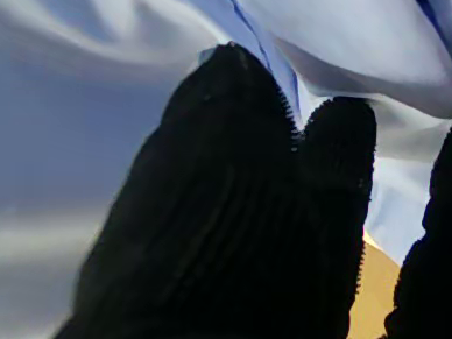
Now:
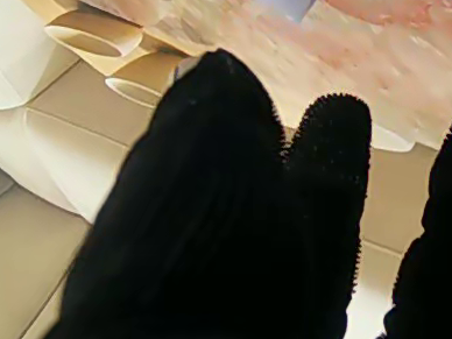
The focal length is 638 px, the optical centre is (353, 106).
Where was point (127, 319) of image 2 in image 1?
on the gripper
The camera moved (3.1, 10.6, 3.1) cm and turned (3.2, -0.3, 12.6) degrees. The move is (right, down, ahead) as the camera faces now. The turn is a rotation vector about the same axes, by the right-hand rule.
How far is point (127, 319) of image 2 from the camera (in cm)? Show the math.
Match in image 1: it moves with the camera, so can't triangulate
Depth ≈ 6.3 cm
